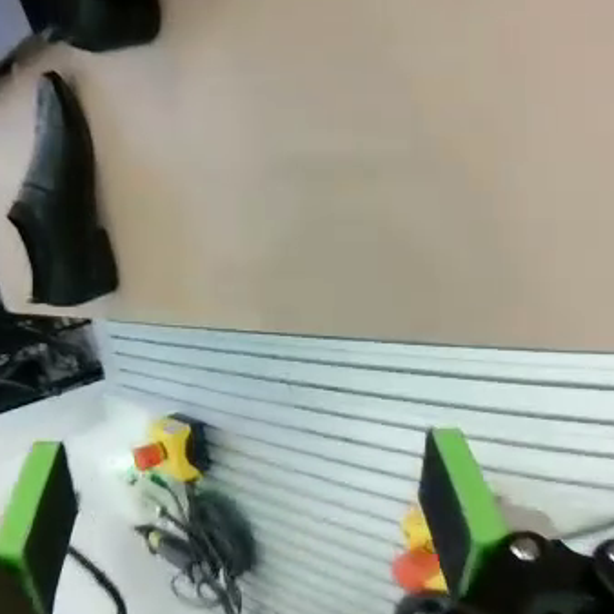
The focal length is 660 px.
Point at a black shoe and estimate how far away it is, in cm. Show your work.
Position in the image: (51, 213)
Edge pixels: (37, 112), (74, 303)
Apparent size = sqrt((74 - 37)^2 + (303 - 112)^2) = 195 px
Actual size: about 22.8 cm
Distance from the camera = focal length * actual size / apparent size = 660 * 22.8 / 195 = 77.2 cm
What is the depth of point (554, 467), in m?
0.50
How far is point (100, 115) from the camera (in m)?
0.70
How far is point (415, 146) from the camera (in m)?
0.40
